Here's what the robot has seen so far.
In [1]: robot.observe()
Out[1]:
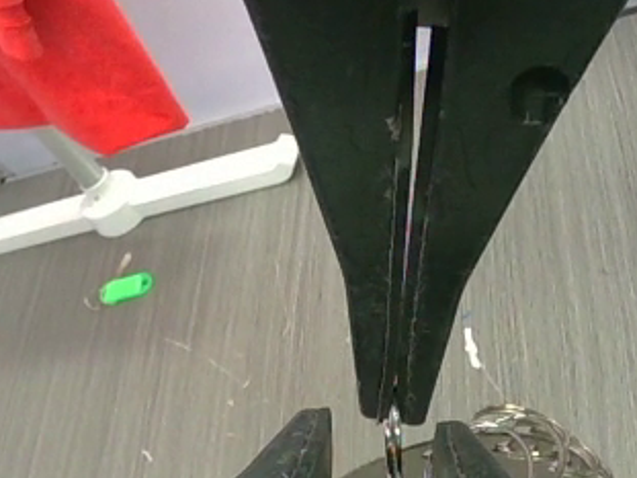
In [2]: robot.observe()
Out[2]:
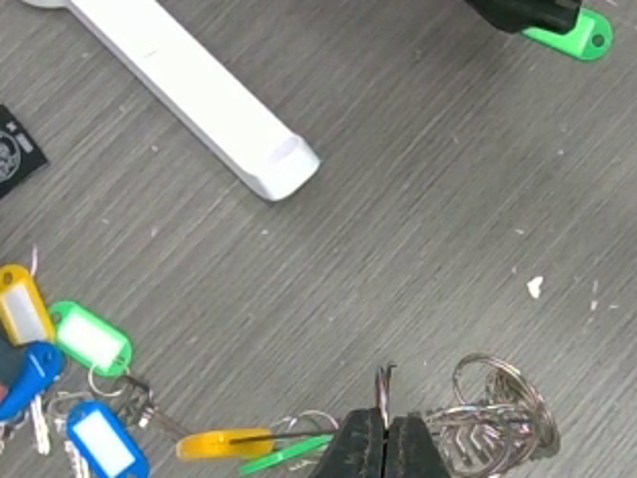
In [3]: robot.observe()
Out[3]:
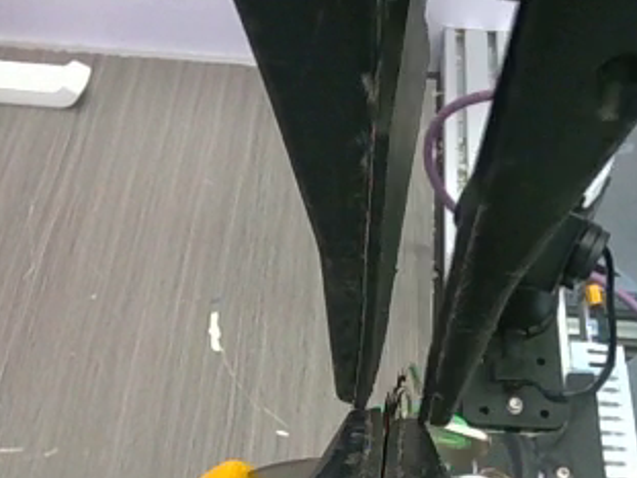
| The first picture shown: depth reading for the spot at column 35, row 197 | 82.9 cm |
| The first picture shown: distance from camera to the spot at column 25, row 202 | 83.1 cm |
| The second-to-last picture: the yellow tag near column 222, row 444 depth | 36.6 cm |
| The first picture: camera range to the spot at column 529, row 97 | 10.6 cm |
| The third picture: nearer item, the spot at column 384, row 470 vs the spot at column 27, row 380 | The spot at column 384, row 470 |
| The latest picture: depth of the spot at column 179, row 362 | 54.4 cm |
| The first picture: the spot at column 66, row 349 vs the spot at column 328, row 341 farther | The spot at column 66, row 349 |
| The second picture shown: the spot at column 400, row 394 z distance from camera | 36.3 cm |
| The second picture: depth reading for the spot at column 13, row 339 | 38.8 cm |
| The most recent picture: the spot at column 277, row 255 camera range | 60.1 cm |
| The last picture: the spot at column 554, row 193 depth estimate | 10.6 cm |
